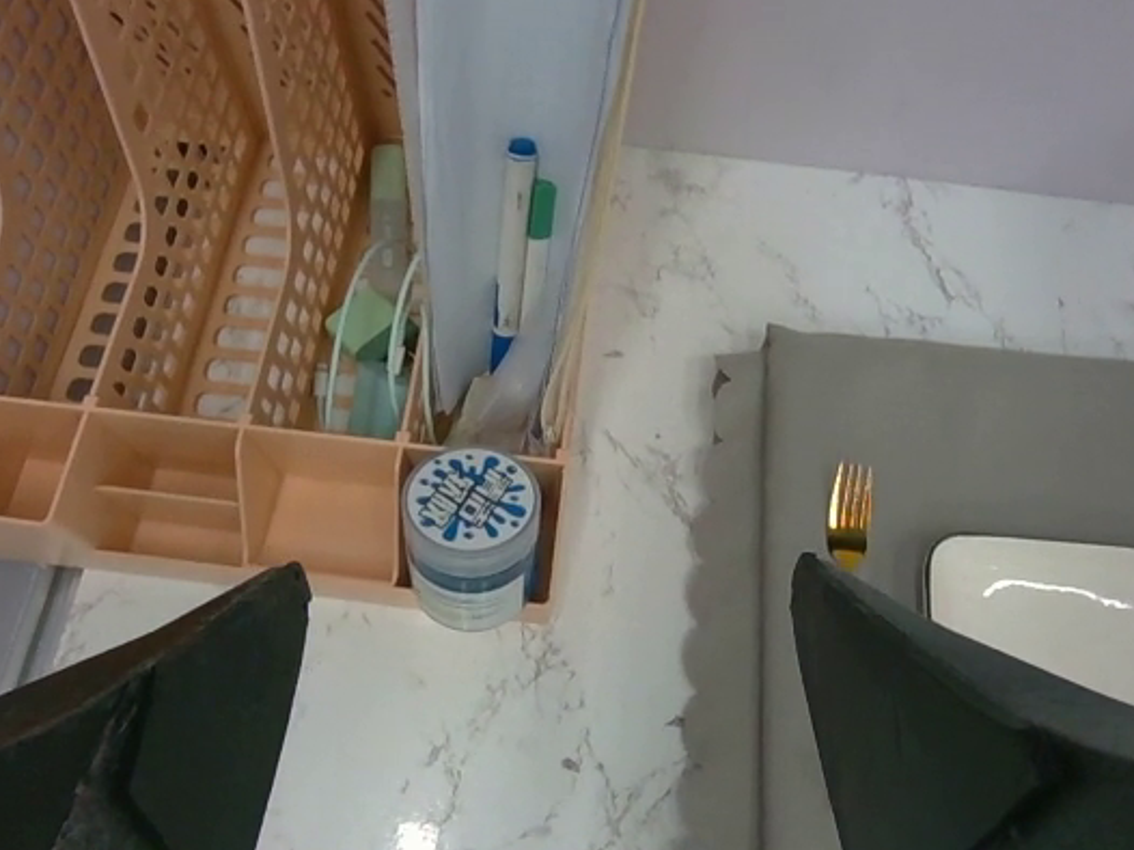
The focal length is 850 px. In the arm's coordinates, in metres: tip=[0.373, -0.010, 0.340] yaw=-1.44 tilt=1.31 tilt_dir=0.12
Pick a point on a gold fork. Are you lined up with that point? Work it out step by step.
Gold fork: at (852, 492)
Going straight down, the gripper lands at: (541, 769)
Gap right in the picture ≈ 0.181 m
Gap up in the picture ≈ 0.151 m
Picture right, in the arm's axes = (cos(yaw), sin(yaw)) = (cos(-1.44), sin(-1.44)) = (0.130, -0.991)
Picture up, in the arm's axes = (-sin(yaw), cos(yaw)) = (0.991, 0.130)
Move = gap right · picture right + gap up · picture up = 0.181 · (0.130, -0.991) + 0.151 · (0.991, 0.130) = (0.173, -0.160) m
Target = tip + move = (0.373, -0.010) + (0.173, -0.160) = (0.546, -0.170) m
Distance to move = √(0.173² + (-0.160)²) = 0.236 m
Lined up (within 0.02 m)? 0.236 ≥ 0.02, so no
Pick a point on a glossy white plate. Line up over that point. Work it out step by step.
Glossy white plate: at (1126, 622)
Going straight down, the gripper lands at: (541, 769)
Gap right in the picture ≈ 0.320 m
Gap up in the picture ≈ 0.072 m
Picture right, in the arm's axes = (cos(yaw), sin(yaw)) = (cos(-1.44), sin(-1.44)) = (0.130, -0.991)
Picture up, in the arm's axes = (-sin(yaw), cos(yaw)) = (0.991, 0.130)
Move = gap right · picture right + gap up · picture up = 0.320 · (0.130, -0.991) + 0.072 · (0.991, 0.130) = (0.113, -0.308) m
Target = tip + move = (0.373, -0.010) + (0.113, -0.308) = (0.486, -0.318) m
Distance to move = √(0.113² + (-0.308)²) = 0.328 m
Lined up before moving (within 0.02 m)? 0.328 ≥ 0.02, so no
